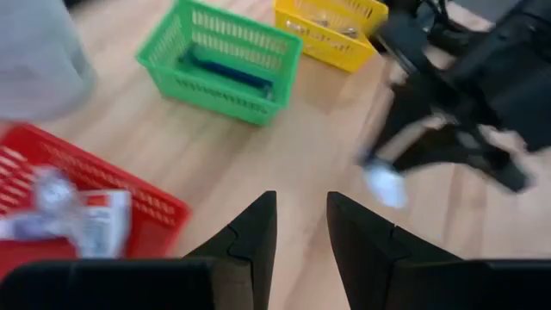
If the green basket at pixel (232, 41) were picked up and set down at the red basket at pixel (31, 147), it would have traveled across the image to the left.
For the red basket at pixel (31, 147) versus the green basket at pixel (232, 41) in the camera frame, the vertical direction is down.
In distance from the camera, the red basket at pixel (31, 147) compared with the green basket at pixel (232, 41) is closer.
